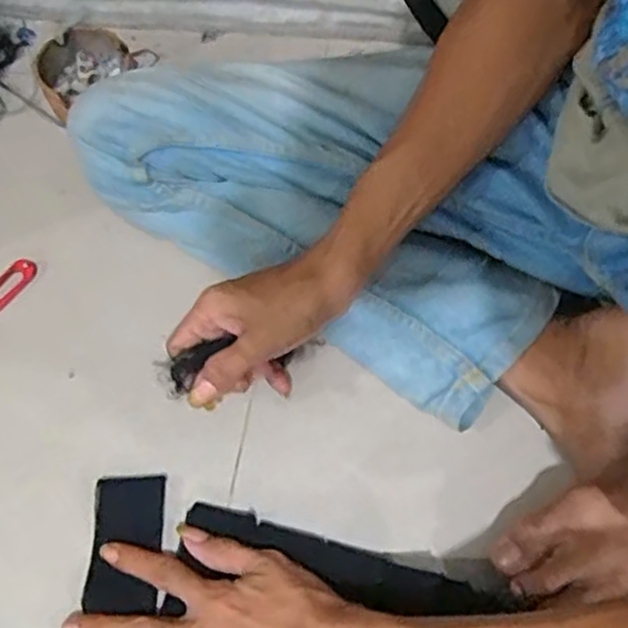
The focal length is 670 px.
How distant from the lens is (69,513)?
48.2 centimetres

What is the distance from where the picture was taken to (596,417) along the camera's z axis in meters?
0.46

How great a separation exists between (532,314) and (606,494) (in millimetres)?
126

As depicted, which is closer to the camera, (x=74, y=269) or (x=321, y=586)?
(x=321, y=586)

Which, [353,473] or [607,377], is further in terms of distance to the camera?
[353,473]

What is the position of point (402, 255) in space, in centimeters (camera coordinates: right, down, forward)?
(6.5, -4.3, 48.1)

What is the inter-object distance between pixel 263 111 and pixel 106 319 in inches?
8.09

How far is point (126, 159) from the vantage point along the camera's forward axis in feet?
1.58

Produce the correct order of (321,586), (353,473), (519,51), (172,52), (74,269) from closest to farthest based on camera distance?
(519,51), (321,586), (353,473), (74,269), (172,52)

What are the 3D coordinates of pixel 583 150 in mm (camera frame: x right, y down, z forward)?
(160, -97, 382)

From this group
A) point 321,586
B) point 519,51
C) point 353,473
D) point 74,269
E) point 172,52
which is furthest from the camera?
point 172,52

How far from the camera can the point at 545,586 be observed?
414 millimetres

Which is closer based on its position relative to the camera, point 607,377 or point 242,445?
point 607,377

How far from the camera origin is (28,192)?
0.59 meters

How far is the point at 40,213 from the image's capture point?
585 mm

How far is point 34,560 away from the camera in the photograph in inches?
18.54

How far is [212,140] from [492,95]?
0.20m

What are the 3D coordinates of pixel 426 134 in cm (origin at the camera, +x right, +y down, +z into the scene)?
(7.1, -11.3, 41.1)

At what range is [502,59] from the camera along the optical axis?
0.39 m

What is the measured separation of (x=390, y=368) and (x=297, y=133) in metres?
0.19

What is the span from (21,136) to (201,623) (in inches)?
17.40

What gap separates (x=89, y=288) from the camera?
546 mm

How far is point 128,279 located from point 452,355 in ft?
0.87
